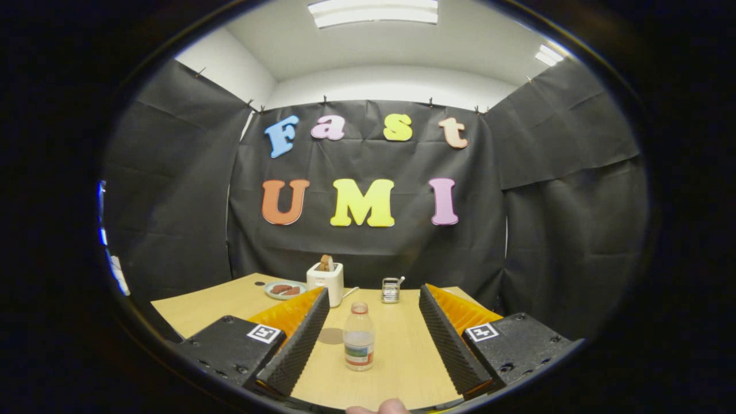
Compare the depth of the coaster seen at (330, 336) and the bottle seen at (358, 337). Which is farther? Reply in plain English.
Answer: The coaster.
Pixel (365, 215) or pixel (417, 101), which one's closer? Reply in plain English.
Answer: I'd say pixel (365, 215).
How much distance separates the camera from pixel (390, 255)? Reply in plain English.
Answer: Maybe 95.1 cm.
